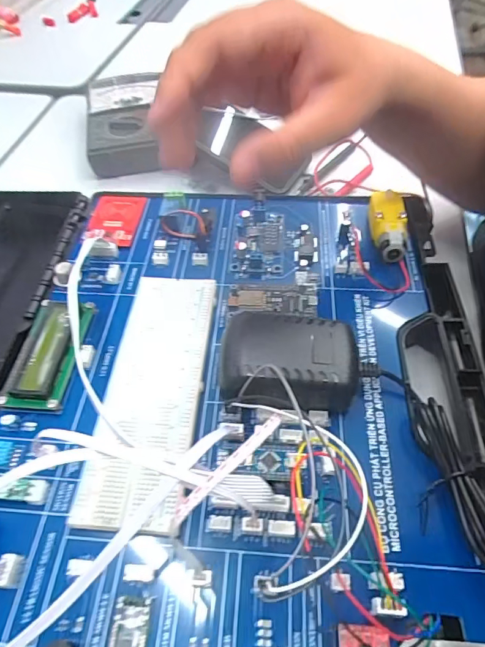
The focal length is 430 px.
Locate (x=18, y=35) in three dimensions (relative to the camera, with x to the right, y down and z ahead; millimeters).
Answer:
(-354, -455, 679)

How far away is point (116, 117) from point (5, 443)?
0.358m

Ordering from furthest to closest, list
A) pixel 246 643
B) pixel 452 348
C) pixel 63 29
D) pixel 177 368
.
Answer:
pixel 63 29 → pixel 452 348 → pixel 177 368 → pixel 246 643

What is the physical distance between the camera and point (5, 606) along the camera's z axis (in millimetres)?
200

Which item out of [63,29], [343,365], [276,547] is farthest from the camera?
[63,29]

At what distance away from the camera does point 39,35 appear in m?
0.707

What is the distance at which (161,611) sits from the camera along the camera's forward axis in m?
0.197

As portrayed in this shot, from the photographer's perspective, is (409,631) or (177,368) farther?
(177,368)

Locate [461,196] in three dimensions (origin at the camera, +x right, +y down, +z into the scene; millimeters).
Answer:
(161, -93, 316)

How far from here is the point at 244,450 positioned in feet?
0.522

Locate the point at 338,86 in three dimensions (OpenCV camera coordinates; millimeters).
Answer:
(45, -110, 199)

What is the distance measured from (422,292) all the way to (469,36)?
210.4 cm

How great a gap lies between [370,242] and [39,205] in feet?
0.957

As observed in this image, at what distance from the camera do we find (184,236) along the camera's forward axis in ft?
1.129

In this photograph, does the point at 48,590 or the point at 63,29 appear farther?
the point at 63,29

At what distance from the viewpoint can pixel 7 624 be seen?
196 millimetres

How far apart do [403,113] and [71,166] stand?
1.507ft

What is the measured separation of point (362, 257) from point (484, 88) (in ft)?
0.436

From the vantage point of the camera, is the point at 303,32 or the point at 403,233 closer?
the point at 303,32

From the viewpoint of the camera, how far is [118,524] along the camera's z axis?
0.211m

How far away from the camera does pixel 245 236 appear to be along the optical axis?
1.112 feet

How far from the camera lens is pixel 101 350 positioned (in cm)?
28.5
